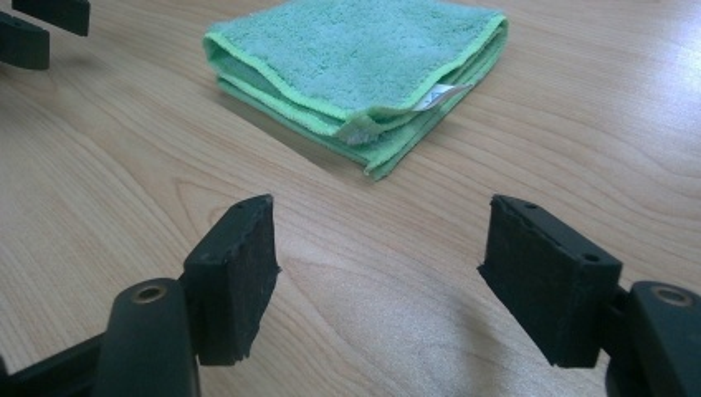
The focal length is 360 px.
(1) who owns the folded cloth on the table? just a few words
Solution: can't tell from the photo
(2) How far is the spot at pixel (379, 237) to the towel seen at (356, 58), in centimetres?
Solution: Approximately 9.8 cm.
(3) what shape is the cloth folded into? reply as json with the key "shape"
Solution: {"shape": "rectangle"}
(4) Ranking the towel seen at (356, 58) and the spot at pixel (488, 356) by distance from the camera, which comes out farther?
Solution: The towel seen at (356, 58).
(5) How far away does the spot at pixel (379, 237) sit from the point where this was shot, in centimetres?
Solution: Approximately 13.8 cm.
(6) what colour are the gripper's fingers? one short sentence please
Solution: the gripper's fingers are black.
